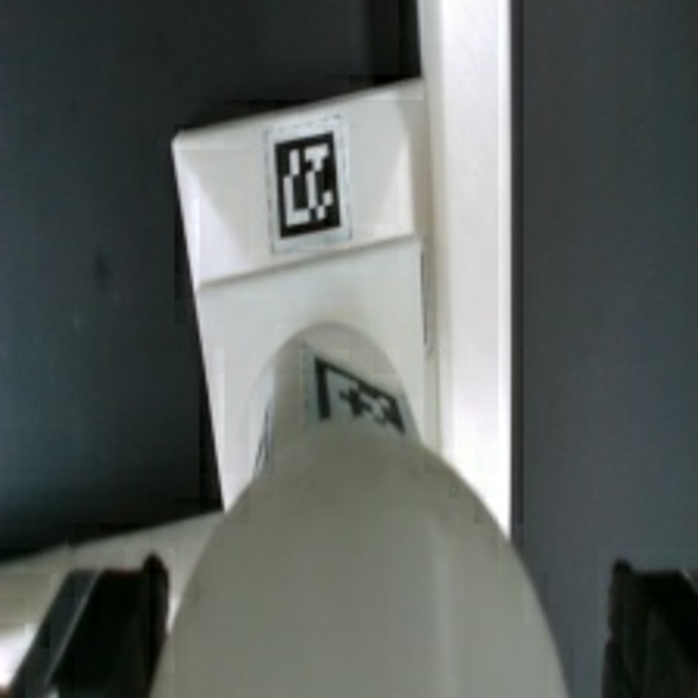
[request] Tell me how far into the scene the surface at (680, 412) sits, measured from the camera. I need it in centimetres.
[reply] 21.2 centimetres
[request] which of the surface at (151, 182) and the surface at (562, 428) does the camera see from farther away
[reply] The surface at (562, 428)
[request] Nearer to camera: the surface at (207, 288), or the surface at (465, 391)?
[reply] The surface at (207, 288)
[request] Say the depth of the surface at (412, 303). I need it in centimetres.
[reply] 12.4 centimetres
[request] Compute the depth of the surface at (662, 101) in camera coordinates. I need it in centimetres.
[reply] 18.4 centimetres
[request] The surface at (680, 412) and the surface at (151, 182): distance in centimetres?
[reply] 22.0 centimetres
